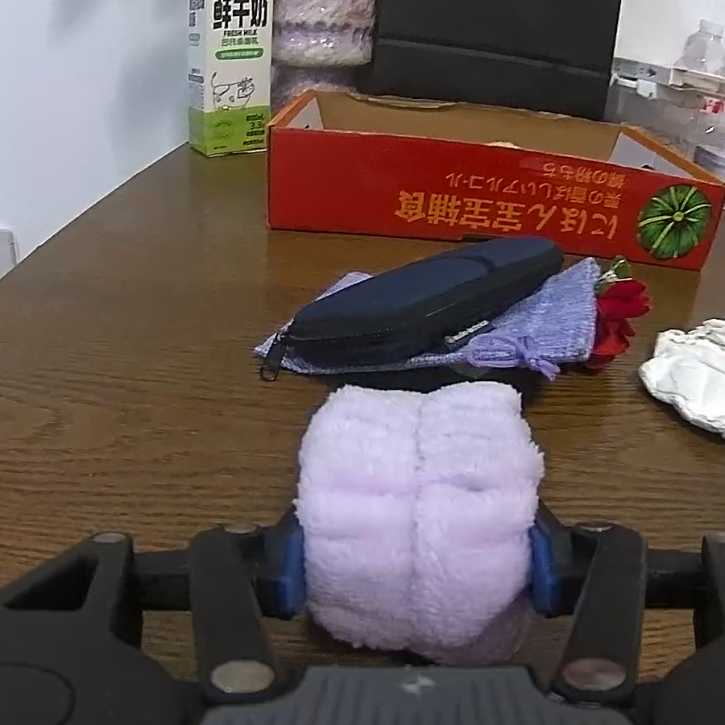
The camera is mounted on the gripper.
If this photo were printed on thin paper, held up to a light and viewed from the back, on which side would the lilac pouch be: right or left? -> left
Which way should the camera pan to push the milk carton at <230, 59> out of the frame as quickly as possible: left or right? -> right
